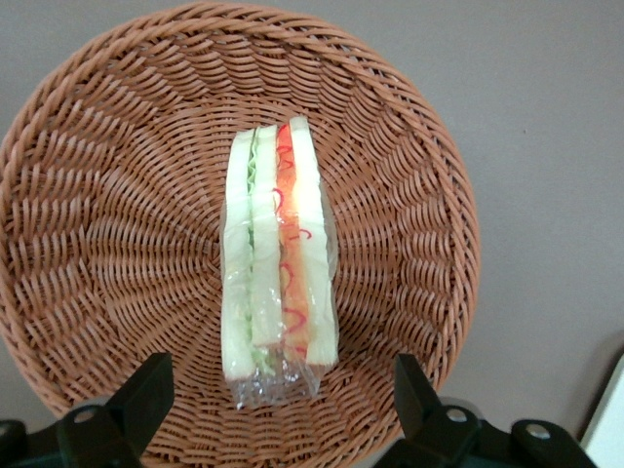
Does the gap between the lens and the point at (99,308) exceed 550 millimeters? no
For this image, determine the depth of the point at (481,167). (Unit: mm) 269 millimeters, roughly.
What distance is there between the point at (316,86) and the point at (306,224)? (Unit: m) Straight line: 0.101 meters.
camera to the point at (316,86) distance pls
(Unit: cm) Its depth is about 23.0 centimeters.
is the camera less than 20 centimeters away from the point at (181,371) no
